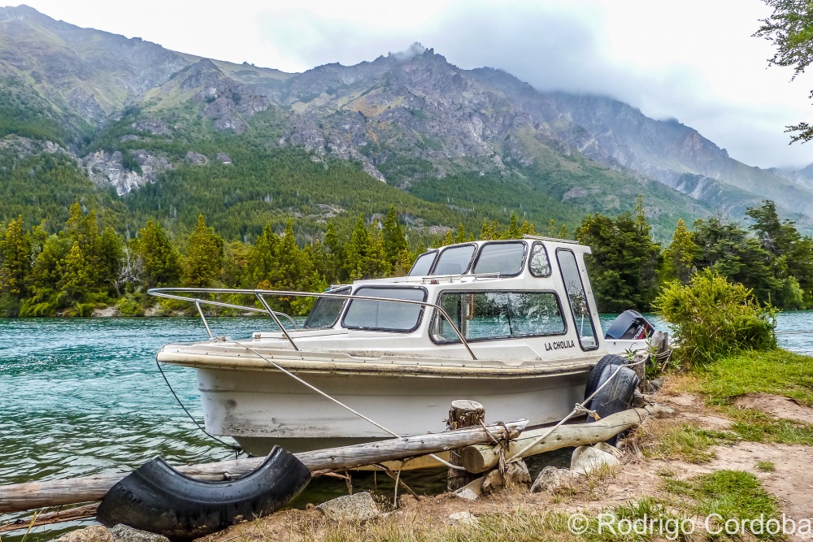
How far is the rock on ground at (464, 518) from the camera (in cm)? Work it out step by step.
Opposite edges: (447, 518), (476, 518)
Real span ~ 23.5 cm
Span in the image = 476 - 447 = 29 px
Focal length ~ 480 px
Depth = focal length * real span / span in the image = 480 * 23.5 / 29 = 389.0 cm
